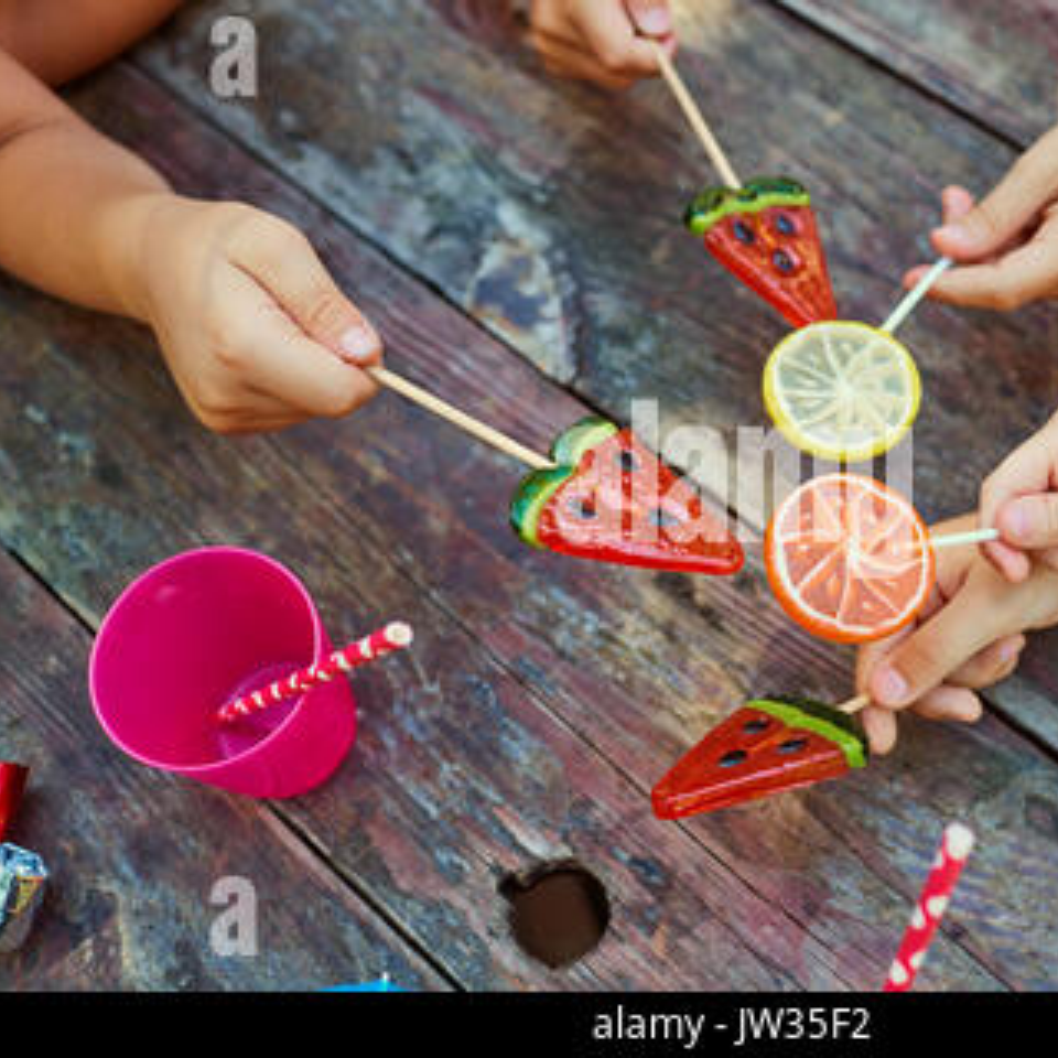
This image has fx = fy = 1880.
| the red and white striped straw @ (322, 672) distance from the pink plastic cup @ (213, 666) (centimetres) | 9.6 |
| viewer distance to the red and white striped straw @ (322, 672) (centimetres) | 53.5 |
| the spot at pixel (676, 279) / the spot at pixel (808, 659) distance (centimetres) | 14.8 |
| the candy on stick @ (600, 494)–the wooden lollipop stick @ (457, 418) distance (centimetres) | 4.9 |
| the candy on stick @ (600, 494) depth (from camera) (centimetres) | 57.6 |
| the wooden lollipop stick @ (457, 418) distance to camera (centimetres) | 56.8 |
